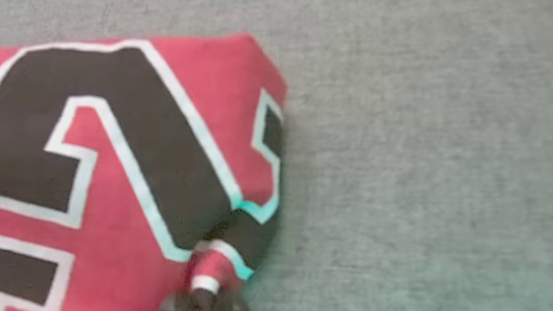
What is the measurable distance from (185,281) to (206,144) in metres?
0.027

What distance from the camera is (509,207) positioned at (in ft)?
0.355

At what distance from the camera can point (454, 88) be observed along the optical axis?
13.0 centimetres

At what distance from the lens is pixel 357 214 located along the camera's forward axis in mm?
111

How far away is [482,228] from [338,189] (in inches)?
1.15

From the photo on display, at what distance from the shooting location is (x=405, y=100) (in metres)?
0.129

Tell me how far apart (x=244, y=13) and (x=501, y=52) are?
69 millimetres

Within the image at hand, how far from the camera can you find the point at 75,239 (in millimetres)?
89

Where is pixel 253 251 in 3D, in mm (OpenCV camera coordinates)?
(-4, 18, 99)

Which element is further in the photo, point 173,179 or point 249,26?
point 249,26

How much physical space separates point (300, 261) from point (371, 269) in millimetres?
14

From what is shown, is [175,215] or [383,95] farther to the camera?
[383,95]

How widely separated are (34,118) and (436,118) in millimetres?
86

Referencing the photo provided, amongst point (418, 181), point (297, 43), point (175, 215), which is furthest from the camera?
point (297, 43)

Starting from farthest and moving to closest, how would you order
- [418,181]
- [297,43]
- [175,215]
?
[297,43]
[418,181]
[175,215]

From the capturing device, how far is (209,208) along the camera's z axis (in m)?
0.095

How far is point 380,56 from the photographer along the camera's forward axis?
14.0 cm

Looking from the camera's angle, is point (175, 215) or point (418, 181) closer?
point (175, 215)

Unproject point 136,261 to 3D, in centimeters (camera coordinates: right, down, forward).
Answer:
(-2.5, 1.9, 8.9)

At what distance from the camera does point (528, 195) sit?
0.359 feet

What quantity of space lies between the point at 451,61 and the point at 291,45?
4.0 centimetres

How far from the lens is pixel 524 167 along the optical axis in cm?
11.4

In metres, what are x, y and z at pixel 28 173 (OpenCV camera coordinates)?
(-0.046, 0.003, 0.092)
